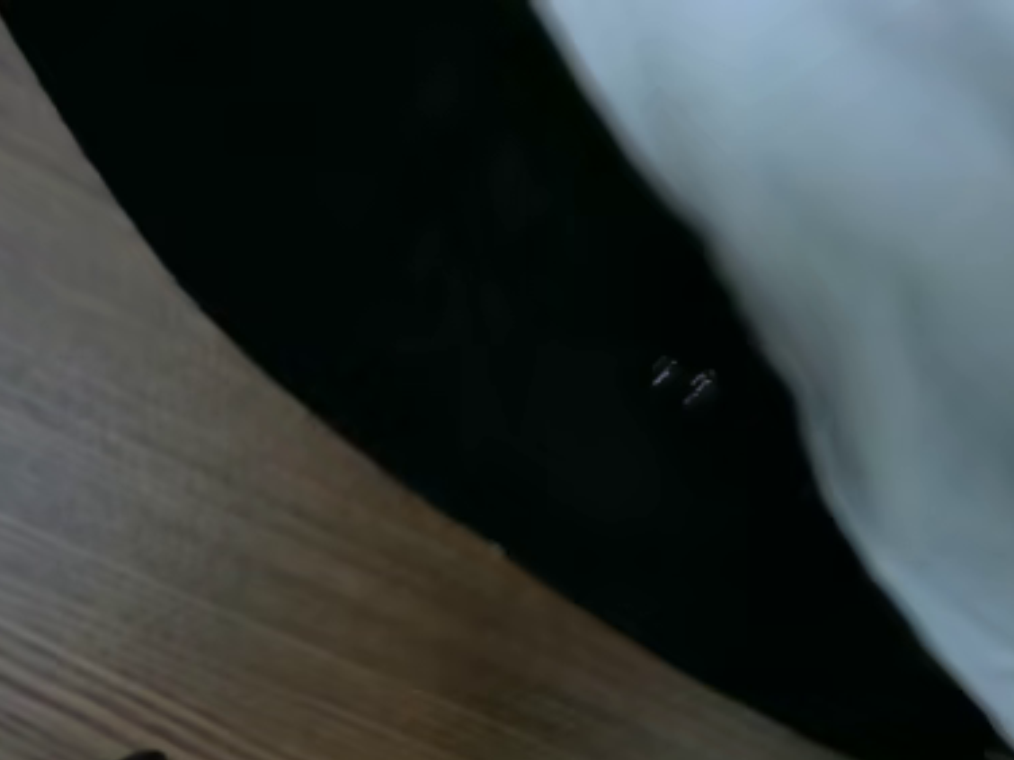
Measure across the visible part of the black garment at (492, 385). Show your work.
True size ≈ 7.4 cm
Edges: (381, 465), (695, 241)
Size in the image = √((695 − 381)² + (465 − 241)²) = 386 px
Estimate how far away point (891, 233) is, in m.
0.16
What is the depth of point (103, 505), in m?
0.17
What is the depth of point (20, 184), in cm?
15.0
